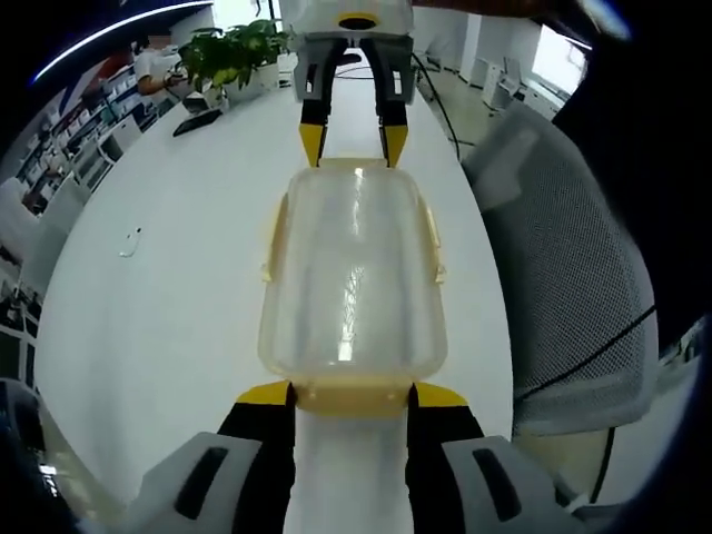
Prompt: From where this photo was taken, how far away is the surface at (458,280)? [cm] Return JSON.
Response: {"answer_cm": 24.9}

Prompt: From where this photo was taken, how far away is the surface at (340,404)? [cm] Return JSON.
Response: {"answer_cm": 10.7}

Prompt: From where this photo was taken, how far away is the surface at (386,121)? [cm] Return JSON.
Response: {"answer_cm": 16.3}

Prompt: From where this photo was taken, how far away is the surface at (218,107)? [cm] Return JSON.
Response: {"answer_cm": 53.1}

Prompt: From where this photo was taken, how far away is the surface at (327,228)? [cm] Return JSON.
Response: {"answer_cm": 15.1}

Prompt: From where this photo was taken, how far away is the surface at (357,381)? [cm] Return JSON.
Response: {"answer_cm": 10.8}

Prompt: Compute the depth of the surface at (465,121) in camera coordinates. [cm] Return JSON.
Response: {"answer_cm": 198.3}

